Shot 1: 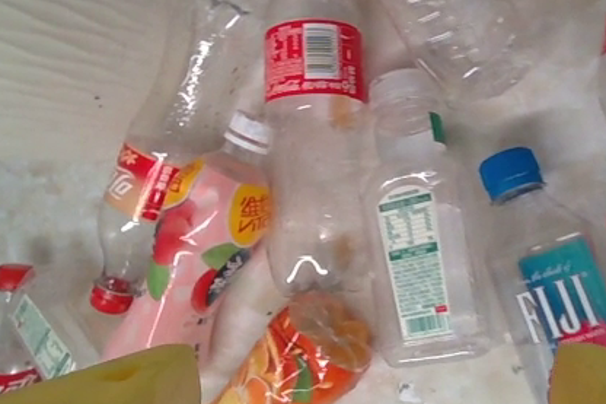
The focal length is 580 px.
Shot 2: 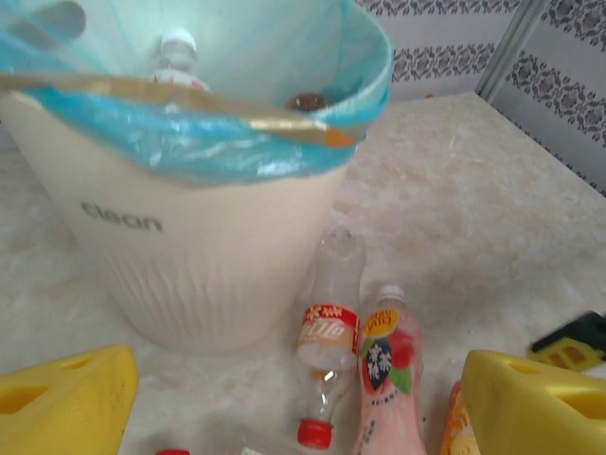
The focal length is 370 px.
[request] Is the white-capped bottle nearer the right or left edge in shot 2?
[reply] left
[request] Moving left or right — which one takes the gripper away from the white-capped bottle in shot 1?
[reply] left
